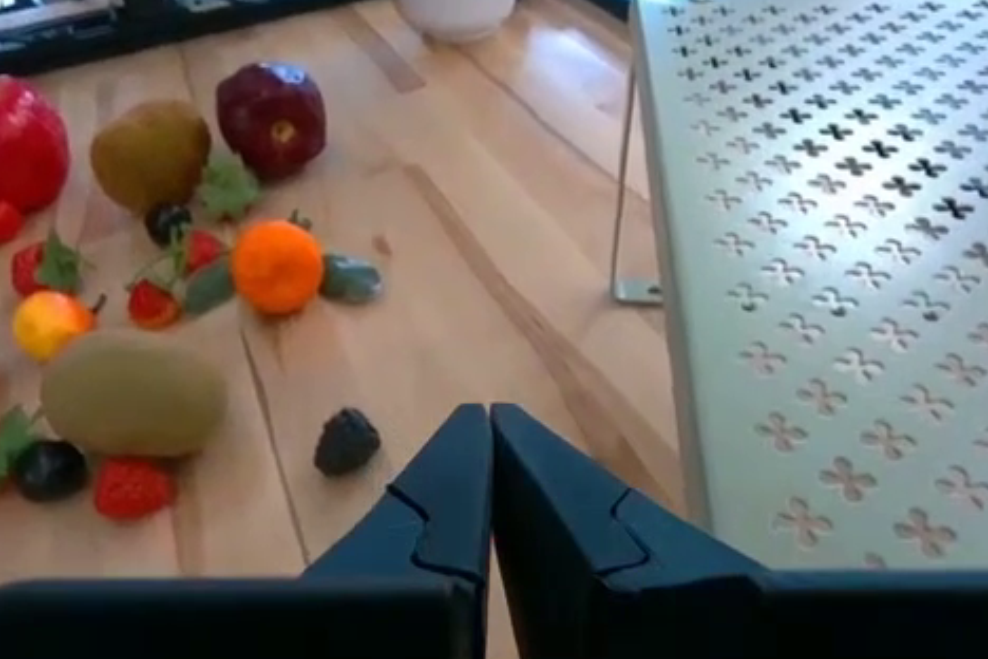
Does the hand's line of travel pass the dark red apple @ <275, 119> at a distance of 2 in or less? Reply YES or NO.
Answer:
NO.
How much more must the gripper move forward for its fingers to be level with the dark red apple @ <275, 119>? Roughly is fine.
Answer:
Approx. 13 in.
